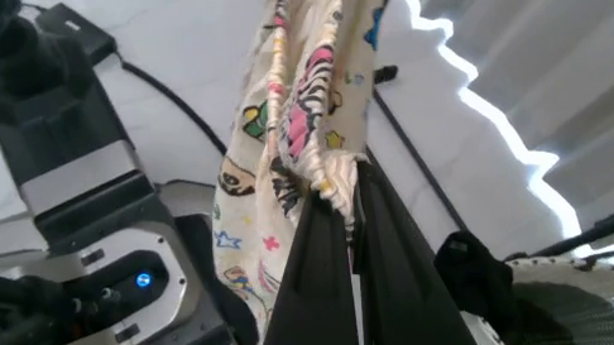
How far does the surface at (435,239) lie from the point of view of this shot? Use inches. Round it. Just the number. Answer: 46
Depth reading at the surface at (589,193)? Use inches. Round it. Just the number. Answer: 47
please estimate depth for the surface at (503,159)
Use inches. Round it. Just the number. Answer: 52
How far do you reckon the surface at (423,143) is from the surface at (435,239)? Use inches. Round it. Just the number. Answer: 13
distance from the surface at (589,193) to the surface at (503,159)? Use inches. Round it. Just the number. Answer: 10
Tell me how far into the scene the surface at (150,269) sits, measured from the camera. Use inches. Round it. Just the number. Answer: 20
